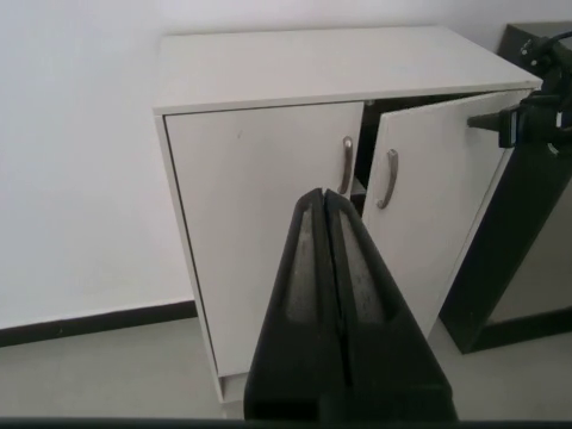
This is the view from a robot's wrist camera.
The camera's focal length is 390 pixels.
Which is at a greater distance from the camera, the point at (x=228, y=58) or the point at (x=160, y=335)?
Of the point at (x=228, y=58) and the point at (x=160, y=335), the camera is farther from the point at (x=160, y=335).
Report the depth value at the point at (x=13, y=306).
From the viewpoint of this photo, the point at (x=13, y=306) is 104.2 centimeters away.
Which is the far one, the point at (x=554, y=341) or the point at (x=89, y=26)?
Given the point at (x=554, y=341) and the point at (x=89, y=26), the farther one from the lens is the point at (x=554, y=341).
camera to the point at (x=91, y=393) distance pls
Looking through the camera, the point at (x=91, y=393) is about 104.1 centimeters away.
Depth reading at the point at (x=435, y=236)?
The z-distance from the camera to the point at (x=435, y=236) is 81.1 centimeters.
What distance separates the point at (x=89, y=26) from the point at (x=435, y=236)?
distance from the point at (x=89, y=26) to the point at (x=435, y=236) is roughly 76.1 centimeters
